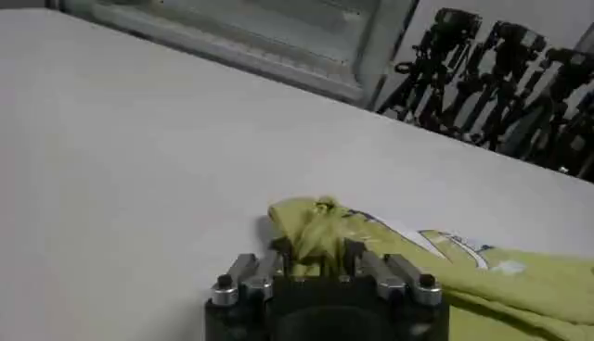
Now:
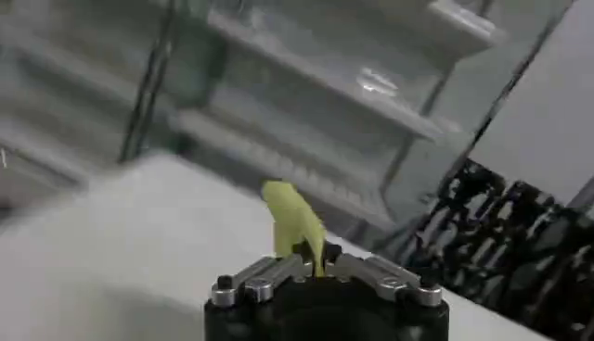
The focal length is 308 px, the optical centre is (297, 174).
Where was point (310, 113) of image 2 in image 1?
out of view
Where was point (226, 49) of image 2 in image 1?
out of view
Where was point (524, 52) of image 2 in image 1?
out of view
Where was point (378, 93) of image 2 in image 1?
out of view
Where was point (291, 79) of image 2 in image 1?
out of view
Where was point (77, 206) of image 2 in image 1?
out of view
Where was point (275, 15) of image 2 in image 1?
out of view
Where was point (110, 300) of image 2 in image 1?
out of view
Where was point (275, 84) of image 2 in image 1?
out of view
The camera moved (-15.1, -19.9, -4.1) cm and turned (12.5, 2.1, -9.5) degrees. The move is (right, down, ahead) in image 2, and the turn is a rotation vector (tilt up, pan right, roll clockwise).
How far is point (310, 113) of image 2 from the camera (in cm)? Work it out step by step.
Match in image 1: out of view, so can't triangulate
Depth: about 141.3 cm
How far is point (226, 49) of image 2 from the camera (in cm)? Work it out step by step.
Match in image 1: out of view, so can't triangulate
Depth: about 133.7 cm
